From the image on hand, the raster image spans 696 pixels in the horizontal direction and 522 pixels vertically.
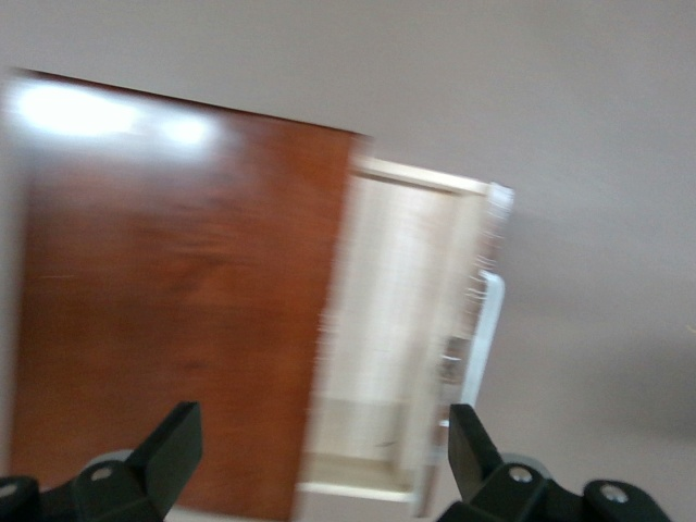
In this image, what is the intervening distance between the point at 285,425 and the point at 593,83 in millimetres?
545

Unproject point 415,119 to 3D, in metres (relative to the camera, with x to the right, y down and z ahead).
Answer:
(0.081, -0.184, 0.528)

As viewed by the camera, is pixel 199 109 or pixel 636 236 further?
pixel 636 236

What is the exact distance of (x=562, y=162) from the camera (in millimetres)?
544

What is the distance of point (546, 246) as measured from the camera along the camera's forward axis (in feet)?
1.839

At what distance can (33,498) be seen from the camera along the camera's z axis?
100 mm

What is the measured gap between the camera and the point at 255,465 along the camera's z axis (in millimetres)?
360

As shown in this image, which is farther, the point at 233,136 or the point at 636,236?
the point at 636,236

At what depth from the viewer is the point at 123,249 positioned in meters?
0.327

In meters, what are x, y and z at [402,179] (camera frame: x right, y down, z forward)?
(0.049, -0.081, 0.401)

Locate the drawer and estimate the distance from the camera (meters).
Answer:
[397, 337], 0.435 meters

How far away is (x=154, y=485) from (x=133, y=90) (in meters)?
0.300

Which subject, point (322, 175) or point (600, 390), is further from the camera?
point (600, 390)

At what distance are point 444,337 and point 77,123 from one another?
1.147ft

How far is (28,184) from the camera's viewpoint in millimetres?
318

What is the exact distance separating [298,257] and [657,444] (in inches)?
24.67

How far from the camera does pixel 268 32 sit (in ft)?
1.655

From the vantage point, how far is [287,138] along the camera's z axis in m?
0.319
